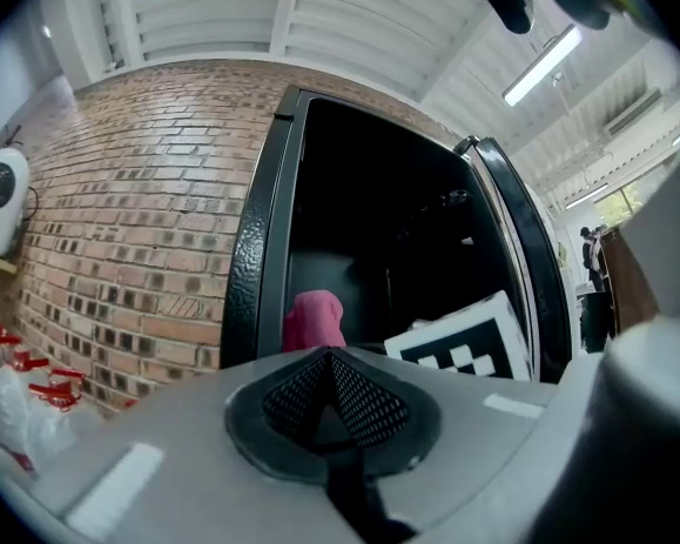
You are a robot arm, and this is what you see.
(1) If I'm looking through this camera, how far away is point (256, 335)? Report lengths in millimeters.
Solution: 89
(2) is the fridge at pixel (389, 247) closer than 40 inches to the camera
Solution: Yes
